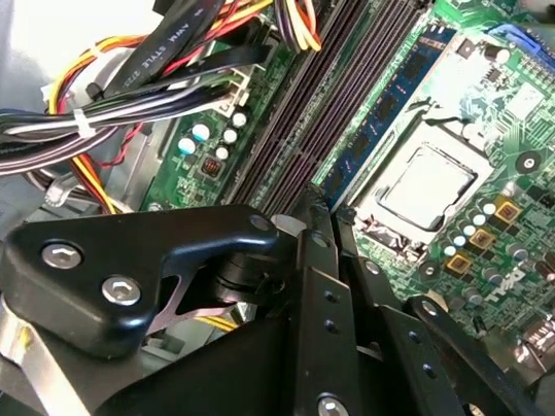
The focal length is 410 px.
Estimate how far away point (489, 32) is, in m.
0.156
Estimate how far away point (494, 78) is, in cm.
17.7
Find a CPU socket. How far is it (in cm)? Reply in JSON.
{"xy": [429, 175], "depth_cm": 19.7}
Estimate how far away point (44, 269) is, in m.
0.067
